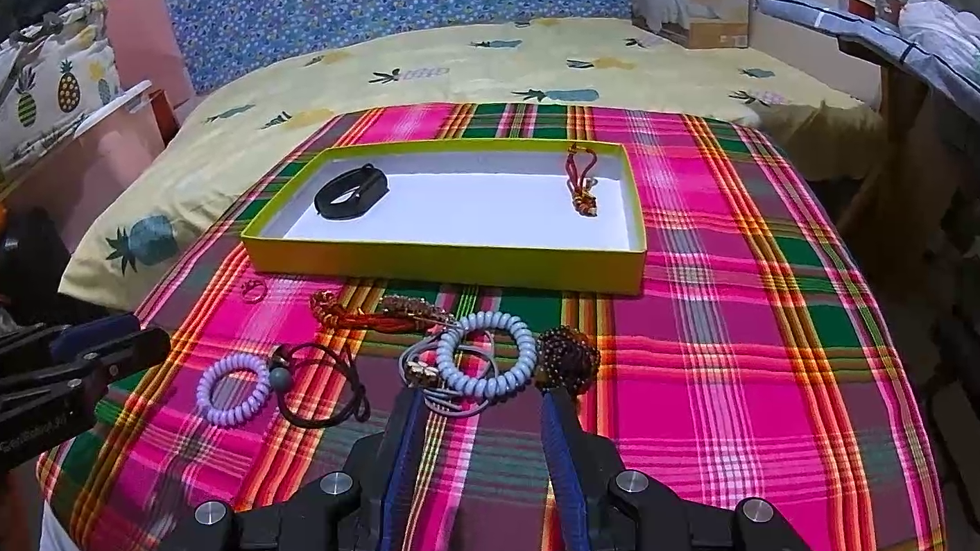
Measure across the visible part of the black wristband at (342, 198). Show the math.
Physical size ≈ 6.4 cm
Endpoints: (317, 211), (386, 177)
Size in the image = sqrt((386 - 317)^2 + (211 - 177)^2) = 77 px
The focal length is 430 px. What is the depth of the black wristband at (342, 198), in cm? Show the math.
Distance = focal length * physical size / size in the image = 430 * 6.4 / 77 = 35.7 cm
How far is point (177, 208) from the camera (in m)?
0.57
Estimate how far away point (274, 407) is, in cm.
21.0
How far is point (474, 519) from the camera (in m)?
0.16
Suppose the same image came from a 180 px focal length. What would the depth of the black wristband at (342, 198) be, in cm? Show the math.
Distance = focal length * physical size / size in the image = 180 * 6.4 / 77 = 15.0 cm
